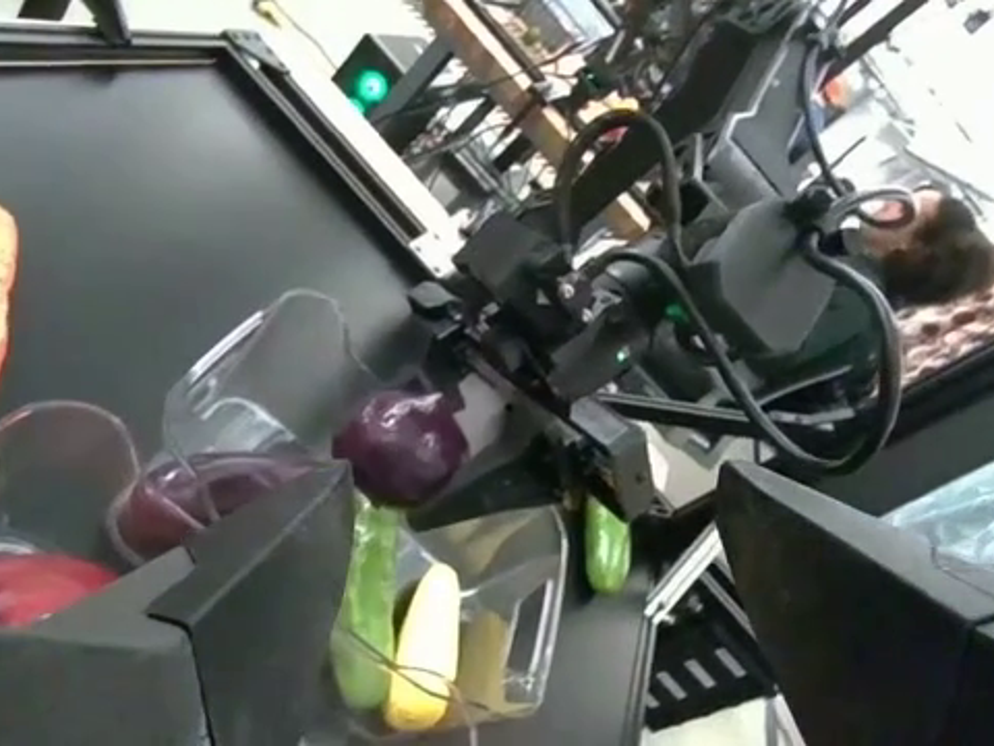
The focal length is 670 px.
[request] Compute the distance along the gripper's forward axis from the finger tips to the red apple @ (x=7, y=589).
[reply] 11.5 centimetres
[request] sideways + vertical offset from gripper axis to the red apple @ (x=7, y=589)
[reply] 19.4 centimetres to the left / 10.8 centimetres down
[request] Quick sanity check: is the cucumber @ (x=361, y=672) closer than 50 centimetres to the end effector tips?
[reply] yep
